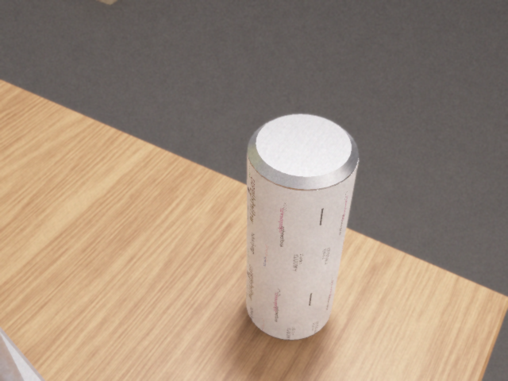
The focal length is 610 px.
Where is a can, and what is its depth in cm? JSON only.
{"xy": [296, 221], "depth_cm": 29.0}
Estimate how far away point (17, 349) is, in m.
0.349
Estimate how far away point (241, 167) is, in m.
1.508
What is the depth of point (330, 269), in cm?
32.7
